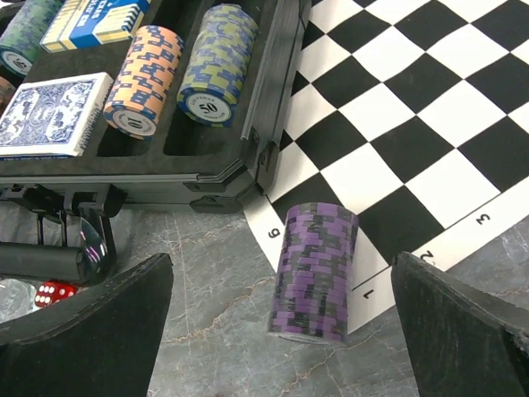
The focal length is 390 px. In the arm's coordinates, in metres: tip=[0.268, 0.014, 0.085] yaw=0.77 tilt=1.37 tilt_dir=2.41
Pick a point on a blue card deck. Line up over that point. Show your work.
Blue card deck: at (47, 116)
Going straight down, the gripper lands at: (307, 288)
Gap right in the image: about -0.180 m
Gap up in the image: about 0.133 m
Image right, in the arm's axes = (cos(yaw), sin(yaw)) = (cos(0.77), sin(0.77)) = (0.718, 0.696)
Image up, in the arm's axes = (-sin(yaw), cos(yaw)) = (-0.696, 0.718)
Move = gap right * image right + gap up * image up = -0.180 * (0.718, 0.696) + 0.133 * (-0.696, 0.718) = (-0.222, -0.030) m
Target = tip + move = (0.268, 0.014) + (-0.222, -0.030) = (0.046, -0.016) m
Distance to move = sqrt((-0.222)^2 + (-0.030)^2) = 0.224 m
Lined up before the move (within 0.02 m)? 0.224 >= 0.02, so no
